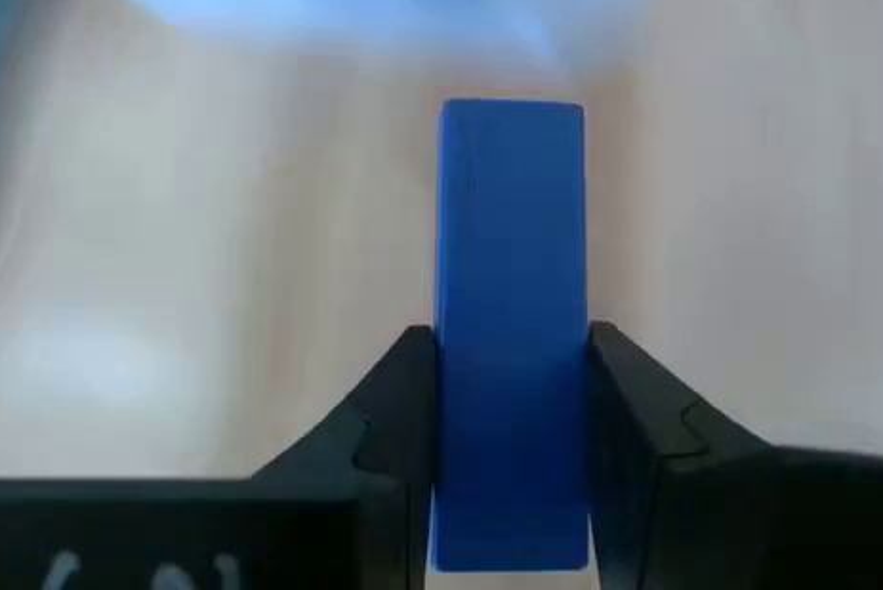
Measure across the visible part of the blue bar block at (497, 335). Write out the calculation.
True span: about 2.1 cm
Endpoints: (437, 335), (586, 335)
Span in pixels = 586 - 437 = 149 px
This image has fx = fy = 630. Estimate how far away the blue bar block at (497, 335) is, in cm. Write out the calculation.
Depth = focal length * true span / span in pixels = 630 * 2.1 / 149 = 8.9 cm
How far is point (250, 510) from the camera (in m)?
0.04
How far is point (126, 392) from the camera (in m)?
0.19
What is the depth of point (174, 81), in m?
0.22
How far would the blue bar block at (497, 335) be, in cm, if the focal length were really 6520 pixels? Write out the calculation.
Depth = focal length * true span / span in pixels = 6520 * 2.1 / 149 = 91.9 cm
